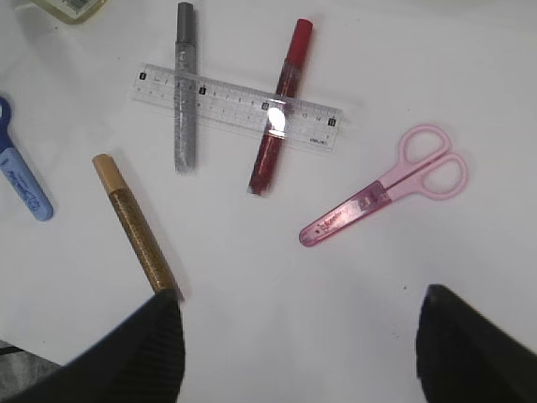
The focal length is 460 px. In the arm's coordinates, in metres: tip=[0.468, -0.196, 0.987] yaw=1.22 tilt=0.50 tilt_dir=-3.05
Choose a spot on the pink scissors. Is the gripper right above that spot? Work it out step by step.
Pink scissors: pixel (403, 181)
Spot straight below the gripper: (358, 245)
Error right in the image ≈ 0.032 m
Error up in the image ≈ 0.045 m
Image right, in the arm's axes = (cos(yaw), sin(yaw)) = (cos(1.22), sin(1.22)) = (0.344, 0.939)
Image up, in the arm's axes = (-sin(yaw), cos(yaw)) = (-0.939, 0.344)
Move = error right * image right + error up * image up = 0.032 * (0.344, 0.939) + 0.045 * (-0.939, 0.344) = (-0.031, 0.046) m
Target = tip + move = (0.468, -0.196) + (-0.031, 0.046) = (0.437, -0.150) m
Length of the move = sqrt((-0.031)^2 + 0.046^2) = 0.055 m
Lined up (within 0.02 m)? 0.055 >= 0.02, so no
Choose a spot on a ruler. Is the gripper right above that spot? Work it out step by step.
Ruler: pixel (306, 123)
Spot straight below the gripper: (358, 245)
Error right in the image ≈ -0.034 m
Error up in the image ≈ 0.085 m
Image right, in the arm's axes = (cos(yaw), sin(yaw)) = (cos(1.22), sin(1.22)) = (0.344, 0.939)
Image up, in the arm's axes = (-sin(yaw), cos(yaw)) = (-0.939, 0.344)
Move = error right * image right + error up * image up = -0.034 * (0.344, 0.939) + 0.085 * (-0.939, 0.344) = (-0.092, -0.003) m
Target = tip + move = (0.468, -0.196) + (-0.092, -0.003) = (0.376, -0.199) m
Length of the move = sqrt((-0.092)^2 + (-0.003)^2) = 0.092 m
Lined up (within 0.02 m)? 0.092 >= 0.02, so no
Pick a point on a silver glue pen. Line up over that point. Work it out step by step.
Silver glue pen: pixel (186, 23)
Spot straight below the gripper: (358, 245)
Error right in the image ≈ -0.129 m
Error up in the image ≈ 0.166 m
Image right, in the arm's axes = (cos(yaw), sin(yaw)) = (cos(1.22), sin(1.22)) = (0.344, 0.939)
Image up, in the arm's axes = (-sin(yaw), cos(yaw)) = (-0.939, 0.344)
Move = error right * image right + error up * image up = -0.129 * (0.344, 0.939) + 0.166 * (-0.939, 0.344) = (-0.200, -0.064) m
Target = tip + move = (0.468, -0.196) + (-0.200, -0.064) = (0.268, -0.260) m
Length of the move = sqrt((-0.200)^2 + (-0.064)^2) = 0.210 m
Lined up already (within 0.02 m)? 0.210 >= 0.02, so no
